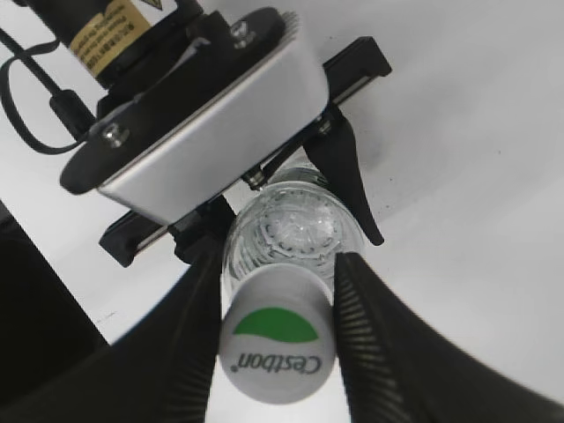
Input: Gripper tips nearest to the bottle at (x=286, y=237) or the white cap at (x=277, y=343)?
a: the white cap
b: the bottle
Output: a
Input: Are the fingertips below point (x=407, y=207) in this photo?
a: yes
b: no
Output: a
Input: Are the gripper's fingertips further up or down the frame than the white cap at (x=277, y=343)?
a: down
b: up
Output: b
